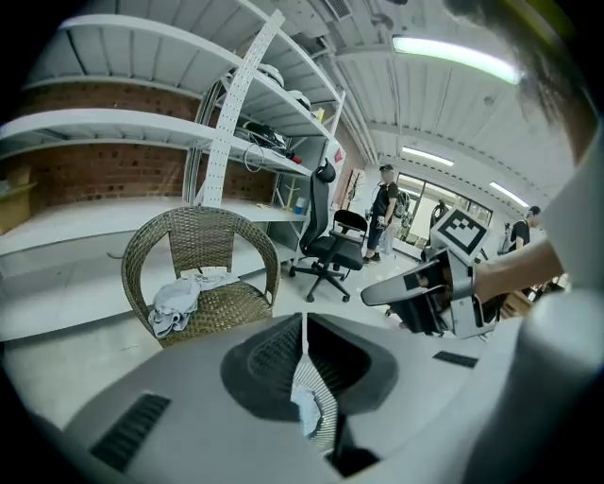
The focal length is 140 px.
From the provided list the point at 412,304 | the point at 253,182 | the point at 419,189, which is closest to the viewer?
the point at 412,304

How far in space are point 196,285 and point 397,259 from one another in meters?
3.924

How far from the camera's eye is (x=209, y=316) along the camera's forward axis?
0.403 meters

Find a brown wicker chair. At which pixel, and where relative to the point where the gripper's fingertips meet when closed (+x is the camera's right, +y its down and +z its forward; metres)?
(204, 236), offset (-0.424, -0.084, 0.440)

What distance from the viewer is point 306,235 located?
1.226 m

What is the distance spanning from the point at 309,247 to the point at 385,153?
4.703 meters

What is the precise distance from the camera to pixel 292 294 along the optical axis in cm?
119.9

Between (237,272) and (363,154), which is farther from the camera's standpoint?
(363,154)

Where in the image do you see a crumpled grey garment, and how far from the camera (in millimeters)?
(174, 303), 318 millimeters

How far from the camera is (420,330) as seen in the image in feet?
0.483

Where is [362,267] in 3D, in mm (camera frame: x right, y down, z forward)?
(992, 385, 2133)

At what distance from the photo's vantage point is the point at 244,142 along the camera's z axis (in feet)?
2.149

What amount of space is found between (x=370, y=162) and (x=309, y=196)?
13.216 feet

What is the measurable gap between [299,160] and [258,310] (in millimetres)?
1028

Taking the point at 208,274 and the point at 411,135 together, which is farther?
the point at 411,135

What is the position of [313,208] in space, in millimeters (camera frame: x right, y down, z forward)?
(103, -271, 1068)

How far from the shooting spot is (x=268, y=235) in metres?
1.903

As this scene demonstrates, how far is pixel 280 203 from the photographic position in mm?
1708

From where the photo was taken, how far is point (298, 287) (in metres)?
1.310
